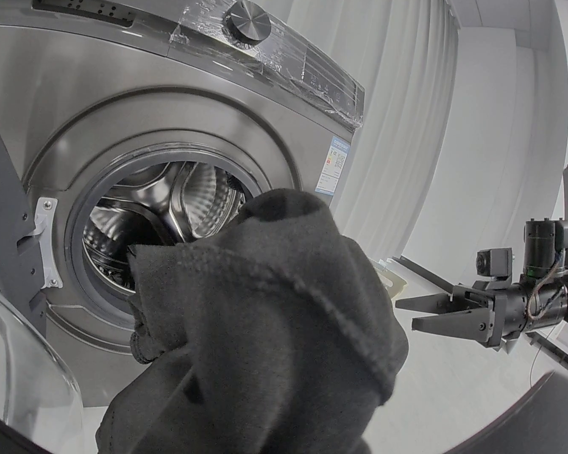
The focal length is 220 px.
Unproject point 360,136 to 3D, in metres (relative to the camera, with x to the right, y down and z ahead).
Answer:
(0.423, -0.472, 1.105)

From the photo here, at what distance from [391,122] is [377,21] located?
1.970ft

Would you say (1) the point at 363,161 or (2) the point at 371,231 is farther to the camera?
(2) the point at 371,231

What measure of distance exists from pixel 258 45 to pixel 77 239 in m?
0.339

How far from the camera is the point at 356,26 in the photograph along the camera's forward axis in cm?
77.7

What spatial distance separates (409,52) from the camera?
3.652 ft

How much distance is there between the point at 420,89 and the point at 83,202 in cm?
199.7

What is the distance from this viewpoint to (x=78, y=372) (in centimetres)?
25.9

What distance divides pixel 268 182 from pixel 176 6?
10.78 inches

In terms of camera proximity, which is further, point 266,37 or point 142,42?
point 266,37

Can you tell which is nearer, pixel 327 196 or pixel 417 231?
pixel 327 196

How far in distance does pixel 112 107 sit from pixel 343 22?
106.7 cm

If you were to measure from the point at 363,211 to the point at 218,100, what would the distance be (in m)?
1.332

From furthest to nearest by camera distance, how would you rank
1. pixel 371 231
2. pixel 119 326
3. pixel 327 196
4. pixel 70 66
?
pixel 371 231
pixel 327 196
pixel 119 326
pixel 70 66

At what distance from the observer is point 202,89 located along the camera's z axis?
0.215 meters

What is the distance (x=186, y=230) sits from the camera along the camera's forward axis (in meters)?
0.593

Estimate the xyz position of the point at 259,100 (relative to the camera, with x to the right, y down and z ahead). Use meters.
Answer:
(-0.029, -0.170, 0.265)

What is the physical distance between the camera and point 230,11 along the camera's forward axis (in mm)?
178

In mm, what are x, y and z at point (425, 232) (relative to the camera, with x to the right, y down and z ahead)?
(1530, 87, 2219)

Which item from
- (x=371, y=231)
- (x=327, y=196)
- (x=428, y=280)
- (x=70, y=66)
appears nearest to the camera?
(x=70, y=66)

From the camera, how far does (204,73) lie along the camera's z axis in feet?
0.672

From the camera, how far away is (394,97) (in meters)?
1.168

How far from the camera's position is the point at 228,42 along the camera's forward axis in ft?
0.648
